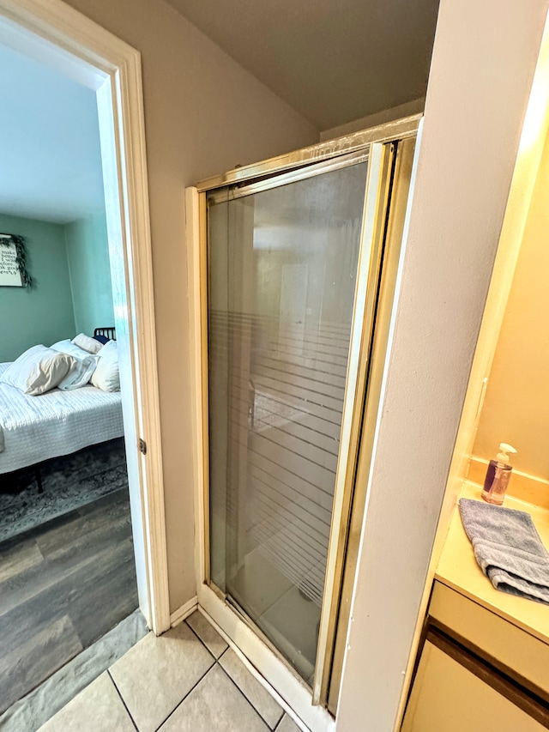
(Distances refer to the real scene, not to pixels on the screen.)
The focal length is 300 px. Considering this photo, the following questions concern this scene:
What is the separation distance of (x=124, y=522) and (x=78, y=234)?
12.4 feet

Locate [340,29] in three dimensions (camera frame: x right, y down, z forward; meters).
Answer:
(0.21, -1.10, 0.99)

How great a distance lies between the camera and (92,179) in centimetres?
253

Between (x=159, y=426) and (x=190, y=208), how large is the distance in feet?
2.66

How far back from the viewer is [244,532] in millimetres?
1265

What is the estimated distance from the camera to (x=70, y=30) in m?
0.75

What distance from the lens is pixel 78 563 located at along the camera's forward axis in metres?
1.71

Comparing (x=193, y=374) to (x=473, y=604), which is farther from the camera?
(x=193, y=374)

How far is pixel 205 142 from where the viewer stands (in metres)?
1.11

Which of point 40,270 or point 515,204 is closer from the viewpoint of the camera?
point 515,204

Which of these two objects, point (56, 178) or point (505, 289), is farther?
point (56, 178)

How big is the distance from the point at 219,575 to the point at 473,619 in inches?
43.5

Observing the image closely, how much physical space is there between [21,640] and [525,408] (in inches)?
88.0

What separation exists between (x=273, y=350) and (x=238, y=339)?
17cm

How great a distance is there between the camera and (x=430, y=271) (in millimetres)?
519

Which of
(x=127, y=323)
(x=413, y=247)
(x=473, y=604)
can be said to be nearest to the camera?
(x=413, y=247)

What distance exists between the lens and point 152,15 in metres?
0.90

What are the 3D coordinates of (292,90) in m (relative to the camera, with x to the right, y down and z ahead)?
(0.08, -1.19, 1.30)

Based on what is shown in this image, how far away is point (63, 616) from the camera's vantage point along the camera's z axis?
1434mm

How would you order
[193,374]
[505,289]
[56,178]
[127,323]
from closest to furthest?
[505,289] < [127,323] < [193,374] < [56,178]

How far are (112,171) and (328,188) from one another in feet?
2.24

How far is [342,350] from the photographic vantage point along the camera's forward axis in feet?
2.63

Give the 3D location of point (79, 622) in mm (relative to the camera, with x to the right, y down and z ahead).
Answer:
(-914, 1201, 1412)
